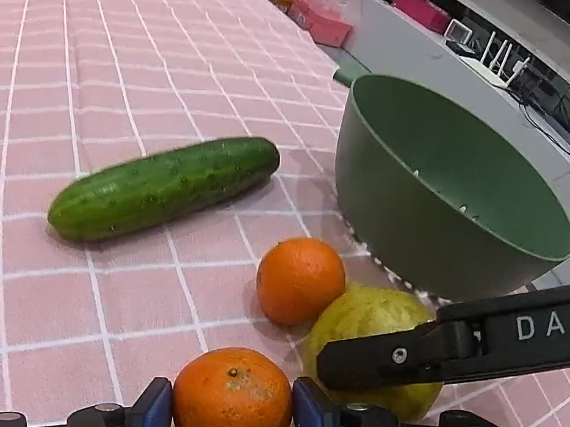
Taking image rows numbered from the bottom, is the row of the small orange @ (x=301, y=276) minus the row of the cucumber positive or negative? negative
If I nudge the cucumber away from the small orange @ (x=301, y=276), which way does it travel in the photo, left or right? left
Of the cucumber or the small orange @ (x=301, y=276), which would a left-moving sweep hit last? the cucumber
